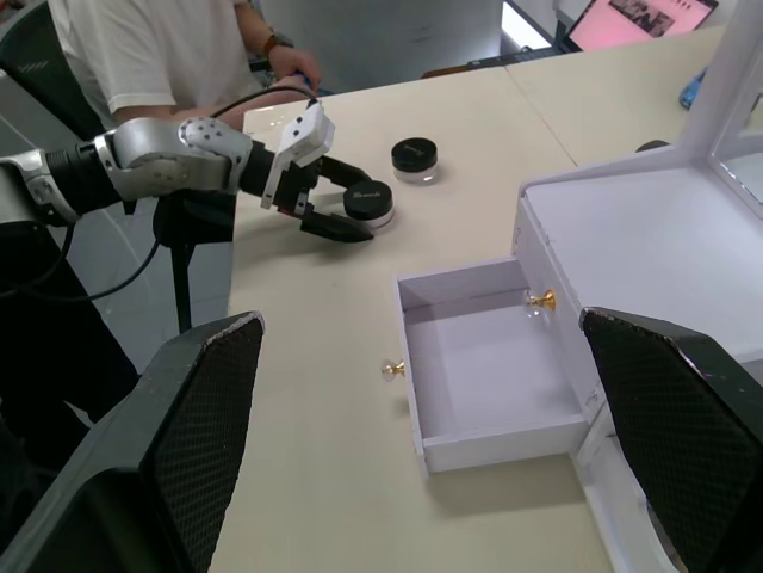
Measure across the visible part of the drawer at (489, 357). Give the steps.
Real size: about 14.8 cm
Opposite edges: (476, 267), (505, 461)
Size in the image = sqrt((505 - 476)^2 + (461 - 267)^2) = 196 px
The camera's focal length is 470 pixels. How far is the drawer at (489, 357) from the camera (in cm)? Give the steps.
Depth = focal length * real size / size in the image = 470 * 14.8 / 196 = 35.5 cm
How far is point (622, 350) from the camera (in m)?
0.089
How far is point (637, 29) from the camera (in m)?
1.005
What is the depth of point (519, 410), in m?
0.347
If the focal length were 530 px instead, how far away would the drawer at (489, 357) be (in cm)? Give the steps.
Depth = focal length * real size / size in the image = 530 * 14.8 / 196 = 40.0 cm
